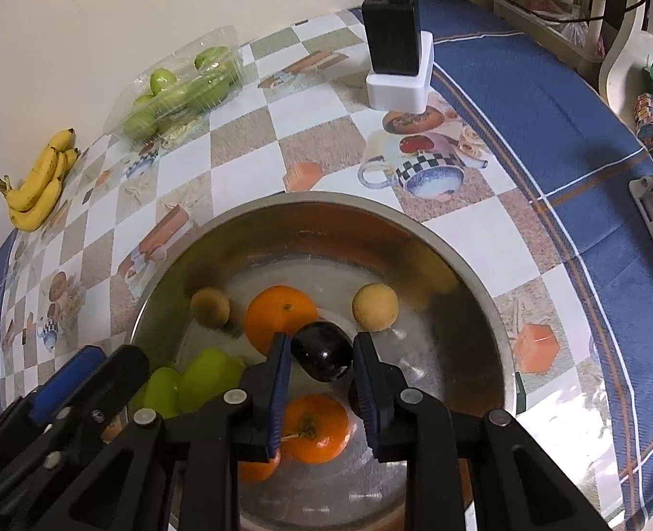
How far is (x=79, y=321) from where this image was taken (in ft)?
0.756

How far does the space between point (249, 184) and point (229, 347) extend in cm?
12.8

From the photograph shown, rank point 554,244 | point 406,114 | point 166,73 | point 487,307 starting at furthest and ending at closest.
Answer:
point 166,73 > point 406,114 > point 554,244 > point 487,307

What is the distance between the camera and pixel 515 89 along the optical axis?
206mm

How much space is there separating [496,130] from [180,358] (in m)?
0.300

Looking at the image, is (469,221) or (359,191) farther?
(359,191)

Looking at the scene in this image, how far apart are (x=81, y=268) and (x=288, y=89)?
309 millimetres

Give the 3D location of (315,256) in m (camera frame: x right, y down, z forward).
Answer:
(-0.007, -0.006, 0.186)

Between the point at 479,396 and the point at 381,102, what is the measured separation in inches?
8.93

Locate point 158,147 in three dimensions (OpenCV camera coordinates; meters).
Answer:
(-0.199, -0.140, 0.290)

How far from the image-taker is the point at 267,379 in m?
0.088

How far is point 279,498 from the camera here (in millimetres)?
138

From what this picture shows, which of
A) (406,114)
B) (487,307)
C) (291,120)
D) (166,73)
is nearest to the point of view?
(487,307)

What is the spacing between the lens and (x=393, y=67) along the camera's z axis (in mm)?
193

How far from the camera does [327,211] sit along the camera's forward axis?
0.170m

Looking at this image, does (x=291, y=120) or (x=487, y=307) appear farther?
(x=291, y=120)

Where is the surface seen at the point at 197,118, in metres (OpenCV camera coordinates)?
(-0.149, -0.171, 0.290)

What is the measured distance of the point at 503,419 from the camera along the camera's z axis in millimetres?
64

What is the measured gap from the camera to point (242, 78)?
288 mm

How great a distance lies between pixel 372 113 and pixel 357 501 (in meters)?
0.284

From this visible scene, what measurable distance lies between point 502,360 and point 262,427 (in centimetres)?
10.7

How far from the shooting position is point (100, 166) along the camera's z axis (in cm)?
32.9
